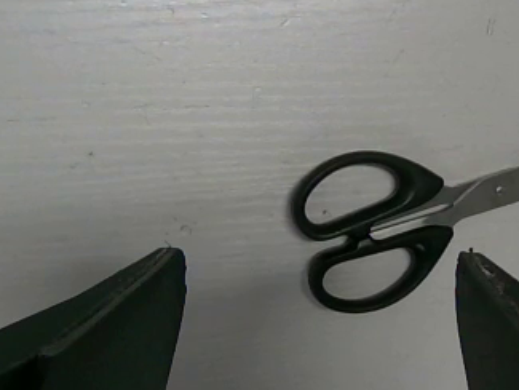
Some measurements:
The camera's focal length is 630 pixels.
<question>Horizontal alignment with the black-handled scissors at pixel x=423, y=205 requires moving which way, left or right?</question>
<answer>Right for the black-handled scissors at pixel x=423, y=205.</answer>
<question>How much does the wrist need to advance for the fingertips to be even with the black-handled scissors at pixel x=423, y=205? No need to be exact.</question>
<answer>Looks like 8 cm.</answer>
